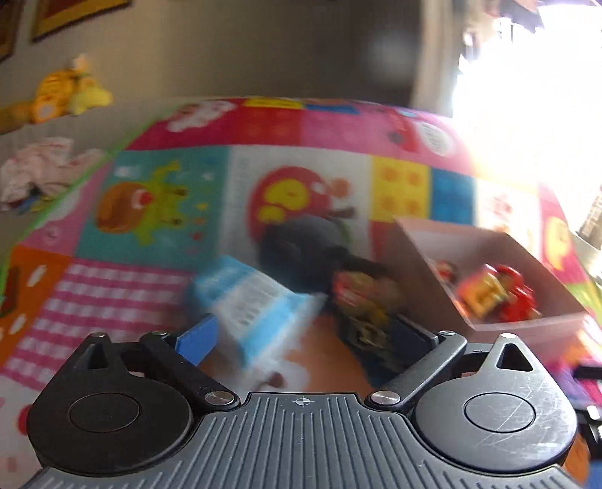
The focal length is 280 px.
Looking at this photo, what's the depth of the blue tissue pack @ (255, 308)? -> ~8.0 inches.
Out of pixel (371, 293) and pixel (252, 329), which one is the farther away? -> Pixel (371, 293).
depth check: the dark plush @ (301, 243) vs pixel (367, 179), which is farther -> Pixel (367, 179).
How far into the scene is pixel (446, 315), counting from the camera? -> ~7.7 inches.
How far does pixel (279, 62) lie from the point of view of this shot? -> ~39.0 inches.
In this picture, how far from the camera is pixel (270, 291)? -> ~8.5 inches.
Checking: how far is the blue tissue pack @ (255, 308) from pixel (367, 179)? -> ~10.3 inches.
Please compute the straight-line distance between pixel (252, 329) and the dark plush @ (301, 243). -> ~4.0 inches.
